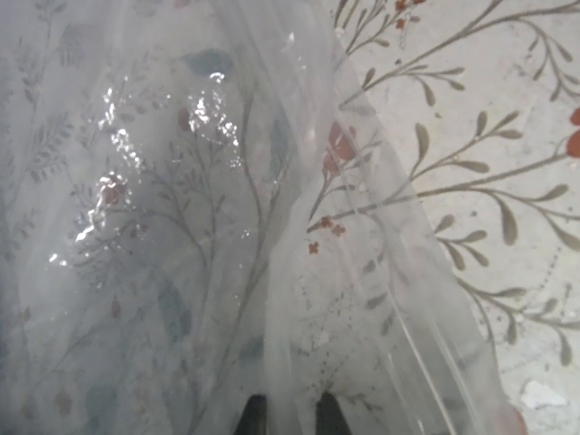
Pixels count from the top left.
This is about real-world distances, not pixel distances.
Prompt: What's the distance between point x=218, y=95 and point x=554, y=55?
Response: The distance is about 116 mm.

Prompt: Please tell me the depth of point x=352, y=350 as seen from the camera.
Response: Estimated at 120 mm.

Prompt: Find the distance between point x=554, y=55 and the camera.
Response: 105 mm, roughly.

